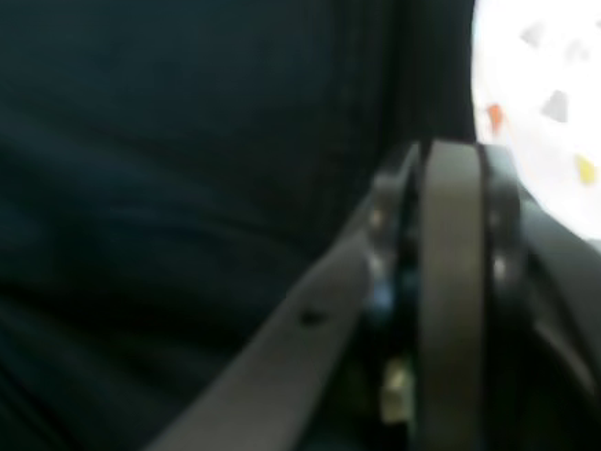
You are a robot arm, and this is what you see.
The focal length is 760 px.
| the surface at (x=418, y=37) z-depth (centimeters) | 19.0 |
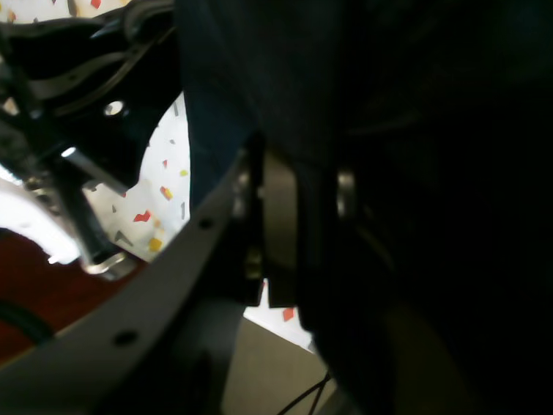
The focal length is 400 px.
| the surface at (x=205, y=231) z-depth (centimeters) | 8.4 |
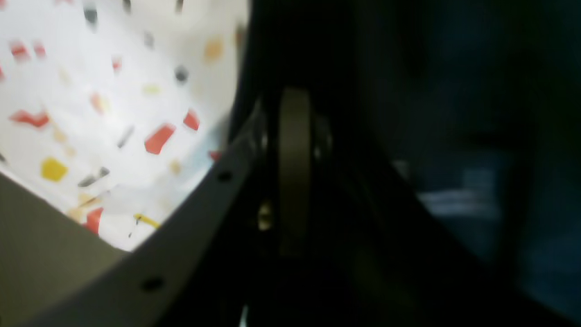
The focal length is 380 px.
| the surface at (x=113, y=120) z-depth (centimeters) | 18.2 |
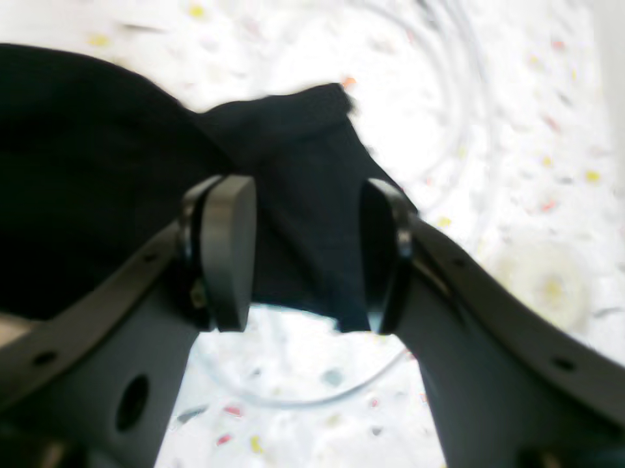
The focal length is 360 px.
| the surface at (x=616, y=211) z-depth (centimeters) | 28.1 |
